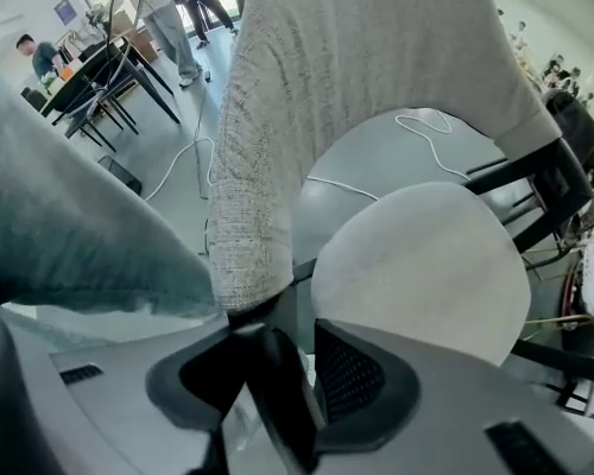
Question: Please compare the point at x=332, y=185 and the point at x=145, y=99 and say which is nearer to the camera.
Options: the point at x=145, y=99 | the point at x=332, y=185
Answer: the point at x=332, y=185

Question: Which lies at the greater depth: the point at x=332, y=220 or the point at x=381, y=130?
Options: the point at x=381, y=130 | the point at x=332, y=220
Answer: the point at x=381, y=130

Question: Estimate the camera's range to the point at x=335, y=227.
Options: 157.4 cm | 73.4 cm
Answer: 73.4 cm

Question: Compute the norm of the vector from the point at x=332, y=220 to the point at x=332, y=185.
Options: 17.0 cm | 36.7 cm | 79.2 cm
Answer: 17.0 cm

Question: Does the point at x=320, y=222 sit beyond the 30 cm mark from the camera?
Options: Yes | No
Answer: Yes

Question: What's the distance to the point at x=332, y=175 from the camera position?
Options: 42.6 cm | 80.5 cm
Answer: 80.5 cm

